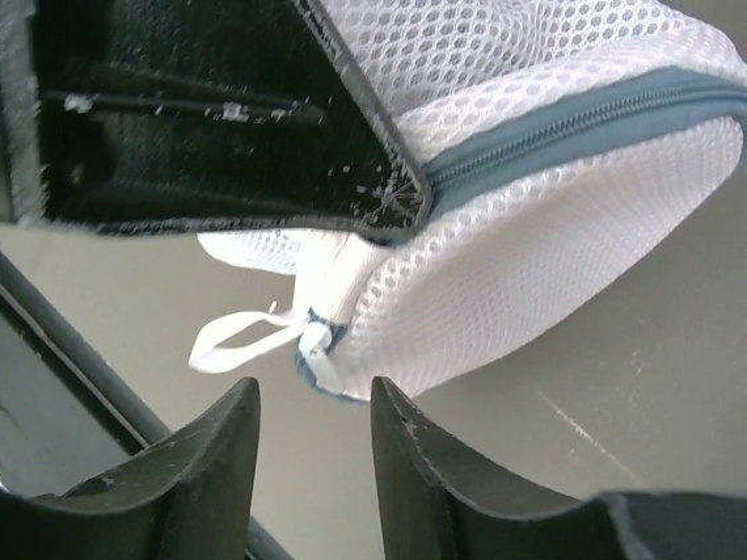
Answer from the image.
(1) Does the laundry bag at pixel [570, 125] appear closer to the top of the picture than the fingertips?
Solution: yes
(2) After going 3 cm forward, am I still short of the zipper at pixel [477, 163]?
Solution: no
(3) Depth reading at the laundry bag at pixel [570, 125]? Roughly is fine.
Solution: 11 cm
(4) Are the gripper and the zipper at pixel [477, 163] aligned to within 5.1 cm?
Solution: no
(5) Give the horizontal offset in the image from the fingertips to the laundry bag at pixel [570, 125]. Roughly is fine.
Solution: right by 5 cm
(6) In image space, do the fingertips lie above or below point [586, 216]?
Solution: below
